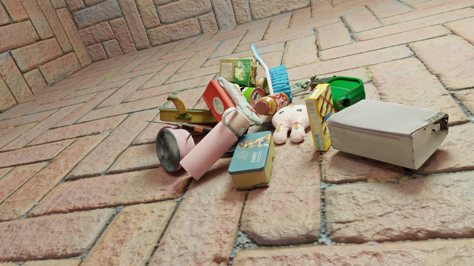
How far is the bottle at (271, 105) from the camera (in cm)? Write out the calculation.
Opposite edges: (257, 112), (286, 95)
Actual size across the line of sight ≈ 10.3 cm
Apparent size = √((286 − 257)² + (112 − 95)²) = 34 px
Focal length ≈ 340 px
Depth = focal length × actual size / apparent size = 340 × 10.3 / 34 = 103.0 cm
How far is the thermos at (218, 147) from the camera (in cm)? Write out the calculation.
Opposite edges: (242, 113), (188, 173)
Actual size across the line of sight ≈ 20.2 cm
Apparent size = √((242 − 188)² + (173 − 113)²) = 81 px
Depth = focal length × actual size / apparent size = 340 × 20.2 / 81 = 84.8 cm
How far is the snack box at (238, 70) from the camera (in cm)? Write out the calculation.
Opposite edges: (219, 71), (256, 71)
Actual size across the line of sight ≈ 13.5 cm
Apparent size = 256 − 219 = 37 px
Depth = focal length × actual size / apparent size = 340 × 13.5 / 37 = 124.1 cm
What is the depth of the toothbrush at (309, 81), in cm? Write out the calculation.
Opposite edges: (301, 87), (316, 75)
Actual size across the line of sight ≈ 6.9 cm
Apparent size = √((316 − 301)² + (87 − 75)²) = 19 px
Depth = focal length × actual size / apparent size = 340 × 6.9 / 19 = 123.5 cm
